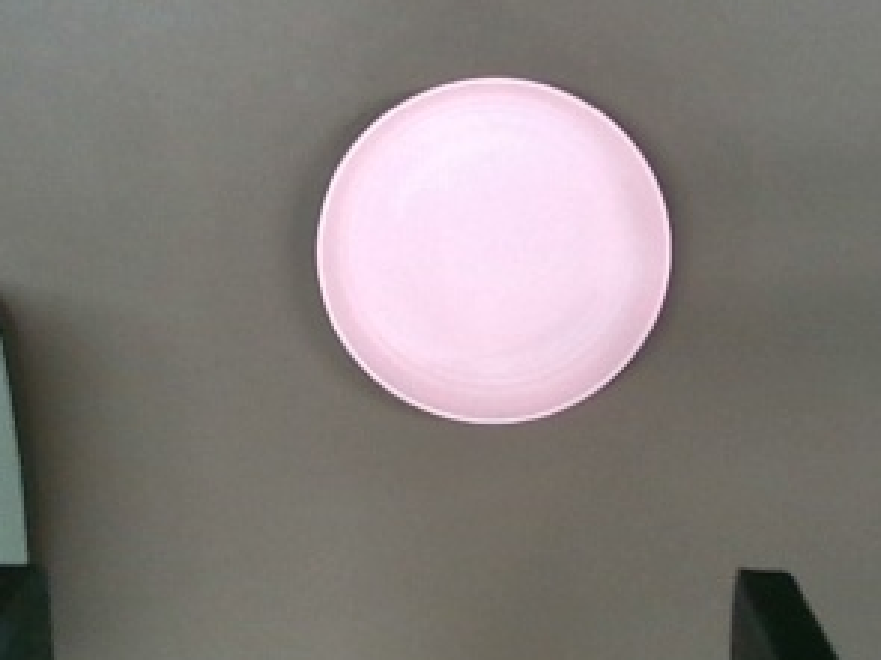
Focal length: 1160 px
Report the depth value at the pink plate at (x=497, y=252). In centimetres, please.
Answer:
67.9 cm
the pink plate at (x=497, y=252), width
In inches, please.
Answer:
8.0 in
